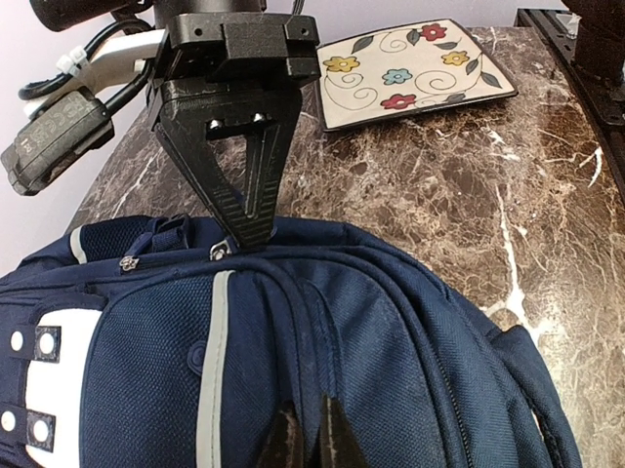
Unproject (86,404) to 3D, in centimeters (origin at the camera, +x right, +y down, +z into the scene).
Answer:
(-11.1, 8.6, 13.1)

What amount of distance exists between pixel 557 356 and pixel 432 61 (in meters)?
0.341

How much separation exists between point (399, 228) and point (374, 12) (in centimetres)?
42.6

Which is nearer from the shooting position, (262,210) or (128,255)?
(262,210)

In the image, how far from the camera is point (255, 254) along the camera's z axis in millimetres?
164

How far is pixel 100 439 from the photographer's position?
120mm

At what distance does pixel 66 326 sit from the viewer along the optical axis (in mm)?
171

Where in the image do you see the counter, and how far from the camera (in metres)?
(469, 175), 0.257 metres

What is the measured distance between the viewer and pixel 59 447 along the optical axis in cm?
13.0

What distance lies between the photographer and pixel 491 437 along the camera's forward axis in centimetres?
8.5

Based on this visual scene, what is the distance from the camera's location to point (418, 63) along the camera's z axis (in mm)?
352

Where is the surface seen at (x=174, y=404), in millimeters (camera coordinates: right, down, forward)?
(-55, 72, 123)

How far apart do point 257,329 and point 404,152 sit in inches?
9.32

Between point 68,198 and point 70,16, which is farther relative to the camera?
point 68,198

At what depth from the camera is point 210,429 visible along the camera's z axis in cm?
9.6

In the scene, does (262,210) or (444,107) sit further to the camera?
(444,107)

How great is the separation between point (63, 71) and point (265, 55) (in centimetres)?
8.2

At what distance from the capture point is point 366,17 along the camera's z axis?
0.478 m
